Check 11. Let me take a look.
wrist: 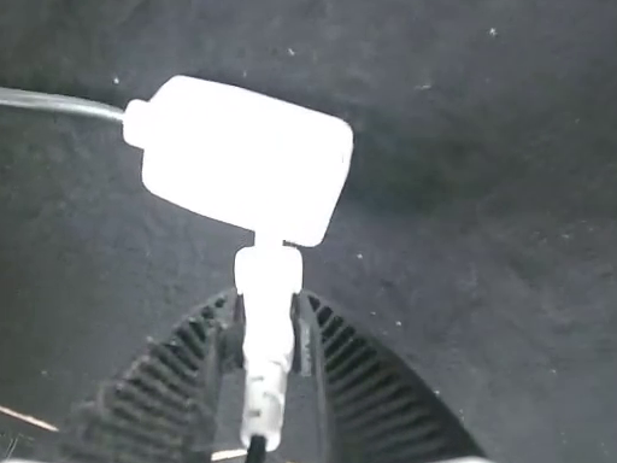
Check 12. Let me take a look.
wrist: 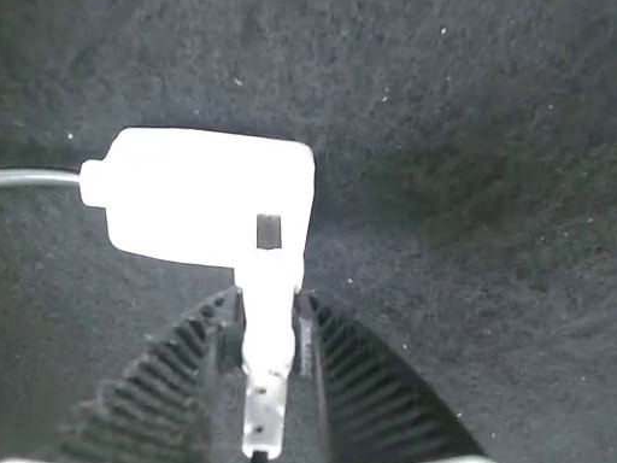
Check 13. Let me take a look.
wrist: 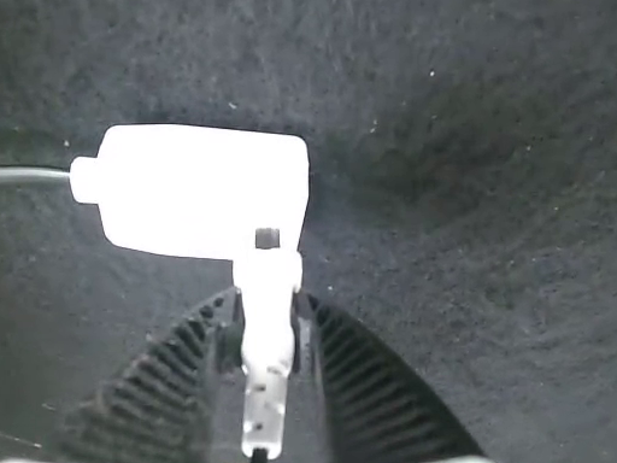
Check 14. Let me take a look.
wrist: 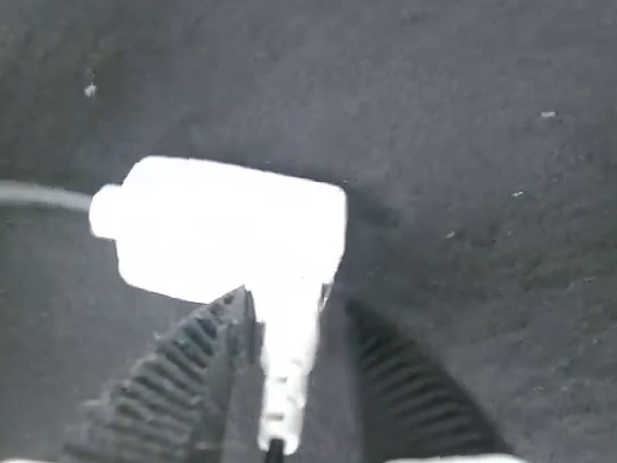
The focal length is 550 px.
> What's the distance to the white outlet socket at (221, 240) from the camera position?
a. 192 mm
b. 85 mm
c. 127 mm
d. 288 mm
c
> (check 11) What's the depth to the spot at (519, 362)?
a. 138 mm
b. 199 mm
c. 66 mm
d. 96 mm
b
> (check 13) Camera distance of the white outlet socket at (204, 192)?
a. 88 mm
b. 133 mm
b
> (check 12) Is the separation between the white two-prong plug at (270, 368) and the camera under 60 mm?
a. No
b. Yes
a
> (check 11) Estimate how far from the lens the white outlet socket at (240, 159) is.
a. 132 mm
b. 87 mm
a
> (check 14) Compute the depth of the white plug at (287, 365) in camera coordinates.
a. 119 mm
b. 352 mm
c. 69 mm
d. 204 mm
a
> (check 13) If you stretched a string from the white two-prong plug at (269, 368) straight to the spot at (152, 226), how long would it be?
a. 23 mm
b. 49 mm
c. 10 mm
b
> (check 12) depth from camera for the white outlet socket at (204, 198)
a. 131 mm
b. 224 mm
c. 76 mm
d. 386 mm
a
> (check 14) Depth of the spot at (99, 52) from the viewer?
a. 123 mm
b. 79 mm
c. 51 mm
a
